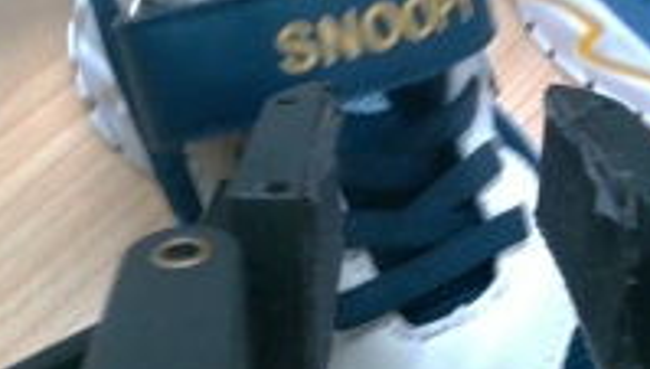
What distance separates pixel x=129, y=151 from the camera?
approx. 20.0 cm
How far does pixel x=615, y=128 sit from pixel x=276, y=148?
approx. 4.5 cm
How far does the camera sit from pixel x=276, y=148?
approx. 8.3 cm
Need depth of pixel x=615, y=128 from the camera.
approx. 9.1 cm
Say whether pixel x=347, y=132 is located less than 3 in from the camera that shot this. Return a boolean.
false
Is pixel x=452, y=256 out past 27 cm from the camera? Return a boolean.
false
